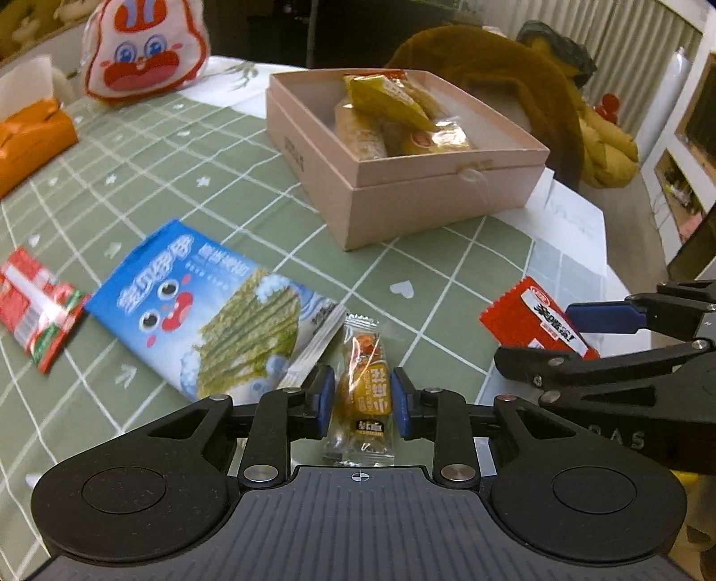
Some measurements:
| the blue seaweed snack bag at [215, 308] distance from the small orange snack packet at [365, 389] | 3.6 inches |
| camera distance difference the spot at pixel [219, 96] vs the small orange snack packet at [365, 389] | 9.1 inches |
| far object the blue seaweed snack bag at [215, 308] vs the spot at pixel [130, 440] | The blue seaweed snack bag at [215, 308] |
